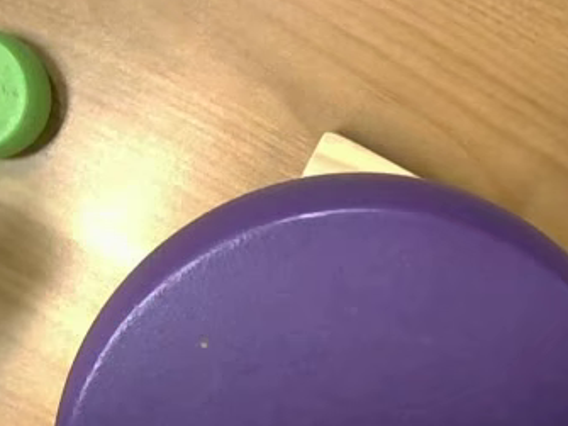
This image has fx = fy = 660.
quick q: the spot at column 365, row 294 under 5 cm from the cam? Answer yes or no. No.
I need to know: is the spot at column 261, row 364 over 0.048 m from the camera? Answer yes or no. Yes.
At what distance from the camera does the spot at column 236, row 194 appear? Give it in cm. It's 29.3 cm away.
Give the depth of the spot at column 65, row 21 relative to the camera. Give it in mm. 297 mm or so.
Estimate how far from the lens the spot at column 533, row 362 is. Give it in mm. Roughly 73 mm from the viewpoint.
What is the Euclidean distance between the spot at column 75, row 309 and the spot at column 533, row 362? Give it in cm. I get 26.3 cm.
